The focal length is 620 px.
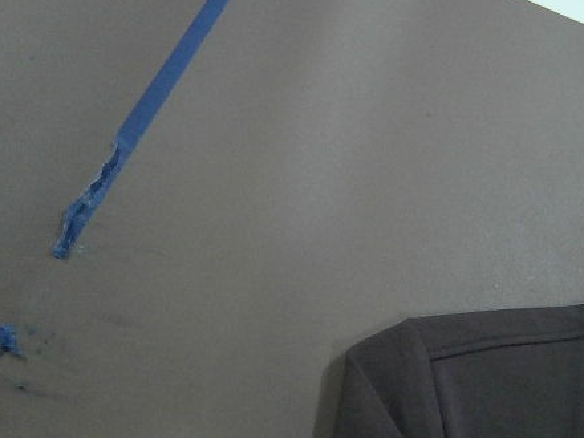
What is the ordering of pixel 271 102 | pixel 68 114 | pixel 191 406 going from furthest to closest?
pixel 271 102 → pixel 68 114 → pixel 191 406

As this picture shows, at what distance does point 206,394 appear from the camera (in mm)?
223

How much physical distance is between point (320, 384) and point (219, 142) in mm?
115

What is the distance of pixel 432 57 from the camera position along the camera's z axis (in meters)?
0.329

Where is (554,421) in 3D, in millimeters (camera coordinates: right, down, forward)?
(104, 80, 239)

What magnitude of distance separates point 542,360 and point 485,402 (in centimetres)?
3.4

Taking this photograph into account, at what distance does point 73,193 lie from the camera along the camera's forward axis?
0.252m

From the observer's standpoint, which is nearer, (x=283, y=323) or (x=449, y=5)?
(x=283, y=323)

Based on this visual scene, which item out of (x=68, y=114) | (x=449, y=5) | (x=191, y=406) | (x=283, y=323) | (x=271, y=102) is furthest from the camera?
(x=449, y=5)

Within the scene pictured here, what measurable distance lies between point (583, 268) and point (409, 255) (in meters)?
0.085

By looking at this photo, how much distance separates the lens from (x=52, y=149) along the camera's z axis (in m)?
0.260

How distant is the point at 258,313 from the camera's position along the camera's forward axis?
0.242 m

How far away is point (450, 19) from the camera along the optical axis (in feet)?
1.136

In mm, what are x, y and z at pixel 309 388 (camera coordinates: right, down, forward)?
(7, 64, 231)

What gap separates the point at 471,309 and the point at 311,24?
168 millimetres

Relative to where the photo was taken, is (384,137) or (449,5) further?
(449,5)

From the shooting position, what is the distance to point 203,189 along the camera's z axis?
0.264m

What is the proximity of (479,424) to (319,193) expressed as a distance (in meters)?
0.116

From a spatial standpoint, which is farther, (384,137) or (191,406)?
(384,137)

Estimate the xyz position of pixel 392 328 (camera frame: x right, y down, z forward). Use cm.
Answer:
(4.1, 4.4, 24.8)

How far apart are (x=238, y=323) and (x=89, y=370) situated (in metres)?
0.056

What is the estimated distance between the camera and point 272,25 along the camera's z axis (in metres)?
0.318

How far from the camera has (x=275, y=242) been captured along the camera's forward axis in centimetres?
25.8
